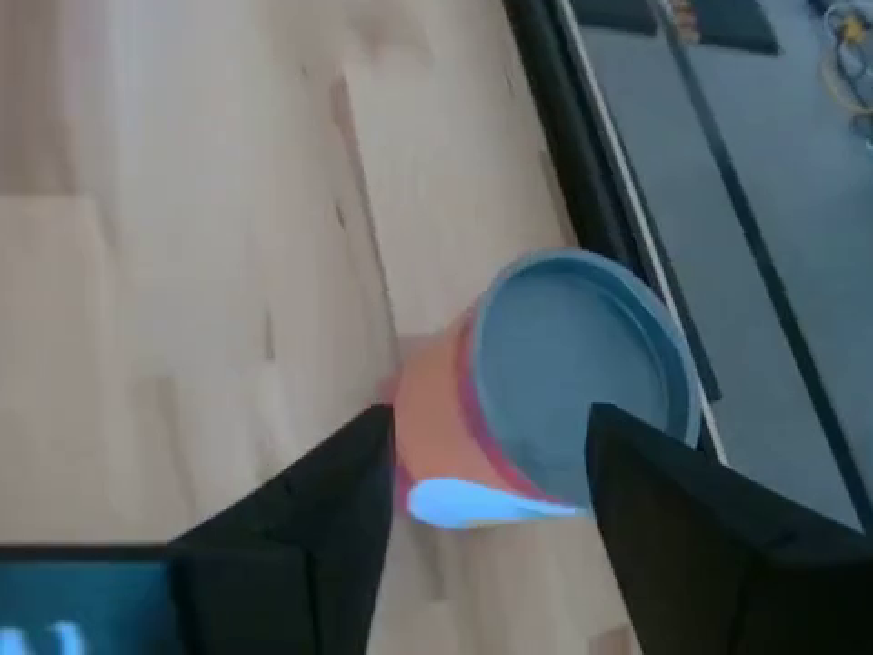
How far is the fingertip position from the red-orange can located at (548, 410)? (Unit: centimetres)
4.2 cm, roughly.
